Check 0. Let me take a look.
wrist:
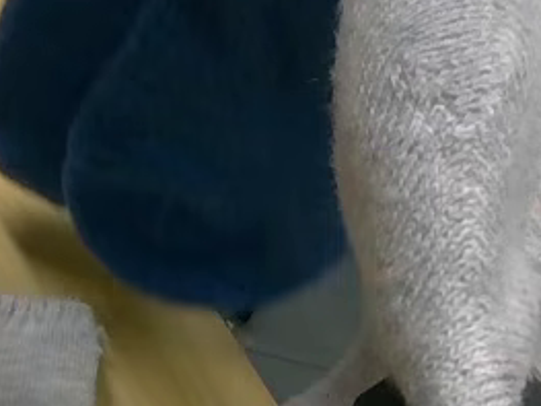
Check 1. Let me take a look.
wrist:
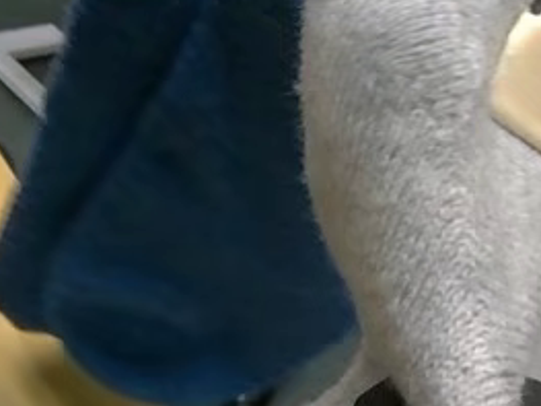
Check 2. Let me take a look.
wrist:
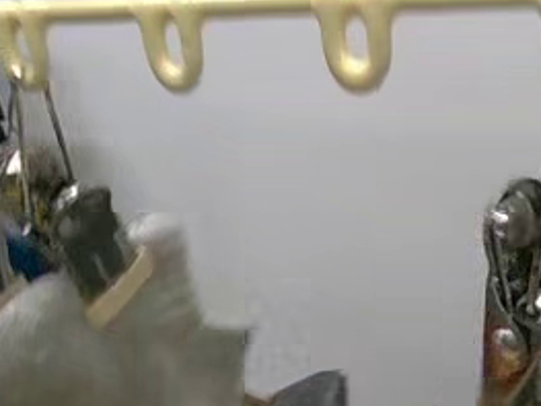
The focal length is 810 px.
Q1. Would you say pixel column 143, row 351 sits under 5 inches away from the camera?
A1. No

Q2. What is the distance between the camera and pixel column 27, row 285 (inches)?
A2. 8.2 inches

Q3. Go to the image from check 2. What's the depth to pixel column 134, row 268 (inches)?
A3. 8.0 inches

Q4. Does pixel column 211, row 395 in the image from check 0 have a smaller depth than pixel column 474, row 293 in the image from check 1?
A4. No

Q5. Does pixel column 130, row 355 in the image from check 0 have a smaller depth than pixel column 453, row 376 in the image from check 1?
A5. No

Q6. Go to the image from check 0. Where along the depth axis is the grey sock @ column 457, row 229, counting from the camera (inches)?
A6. 2.8 inches

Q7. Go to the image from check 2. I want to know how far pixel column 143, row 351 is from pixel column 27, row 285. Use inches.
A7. 1.3 inches

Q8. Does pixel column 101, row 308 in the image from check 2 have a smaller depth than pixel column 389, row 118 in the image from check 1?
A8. No

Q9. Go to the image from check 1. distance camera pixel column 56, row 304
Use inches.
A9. 8.6 inches

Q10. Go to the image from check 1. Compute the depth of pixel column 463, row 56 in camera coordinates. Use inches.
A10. 3.1 inches

